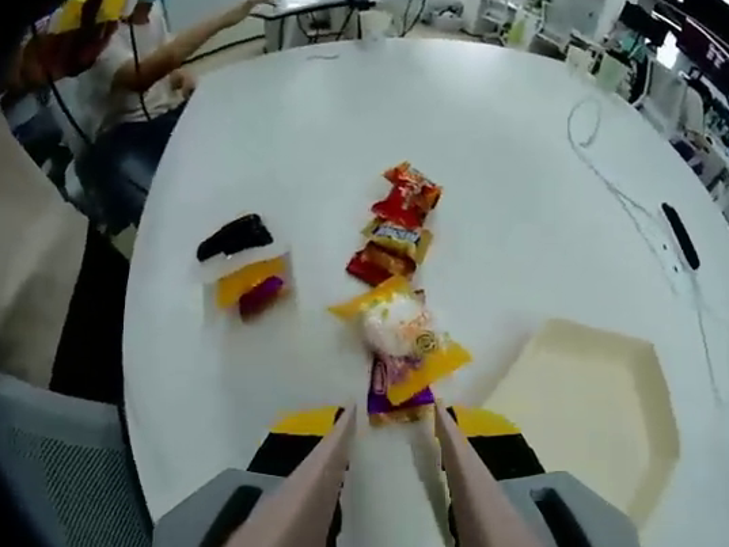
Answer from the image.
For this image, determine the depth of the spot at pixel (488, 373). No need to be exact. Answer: Estimated at 17 centimetres.
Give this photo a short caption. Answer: Gripper above wrapped snacks on a white table
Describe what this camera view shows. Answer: A two-fingered gripper reaches over a white table scattered with small, colourful wrapped packets, with a shallow cream tray to the right. A person sits at the left edge, and an office-like room with desks and screens is visible in the background.
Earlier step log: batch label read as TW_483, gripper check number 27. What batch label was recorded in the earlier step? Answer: TW_483
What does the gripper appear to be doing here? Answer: It seems to be picking up small wrapped packets from the table, perhaps to put them in the tray.
